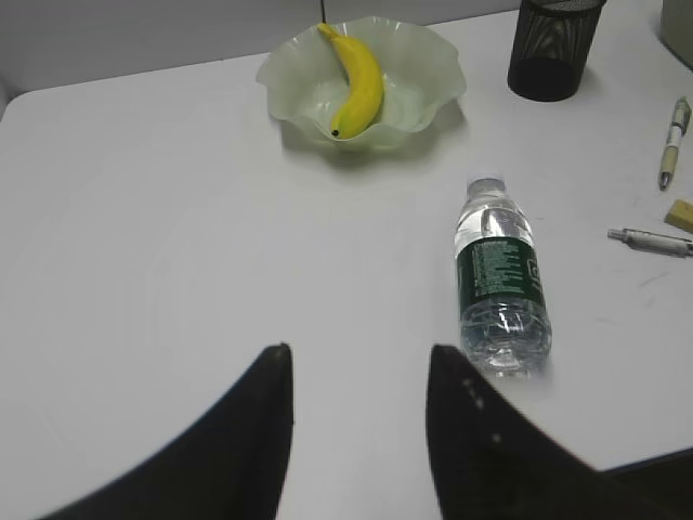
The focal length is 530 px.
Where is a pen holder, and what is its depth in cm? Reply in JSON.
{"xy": [552, 49], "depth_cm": 54.0}
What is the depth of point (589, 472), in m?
0.073
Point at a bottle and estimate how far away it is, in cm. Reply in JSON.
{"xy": [498, 276], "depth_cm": 36.3}
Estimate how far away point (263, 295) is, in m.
0.436
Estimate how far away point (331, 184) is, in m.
0.517
